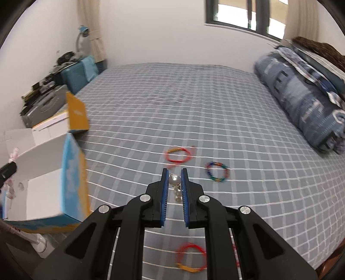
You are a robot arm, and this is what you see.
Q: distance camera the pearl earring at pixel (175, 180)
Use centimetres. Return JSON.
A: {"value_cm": 11.5}
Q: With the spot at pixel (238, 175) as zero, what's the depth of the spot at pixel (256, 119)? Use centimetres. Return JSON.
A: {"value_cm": 20.7}
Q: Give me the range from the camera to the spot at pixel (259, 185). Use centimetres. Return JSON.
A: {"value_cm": 29.3}
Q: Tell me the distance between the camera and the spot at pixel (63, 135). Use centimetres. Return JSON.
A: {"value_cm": 27.0}
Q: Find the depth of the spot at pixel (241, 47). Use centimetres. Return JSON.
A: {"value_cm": 79.6}
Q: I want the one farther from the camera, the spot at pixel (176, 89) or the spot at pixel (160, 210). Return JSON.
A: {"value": "spot at pixel (176, 89)"}
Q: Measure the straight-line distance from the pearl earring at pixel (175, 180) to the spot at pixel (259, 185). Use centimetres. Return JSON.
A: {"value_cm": 29.9}
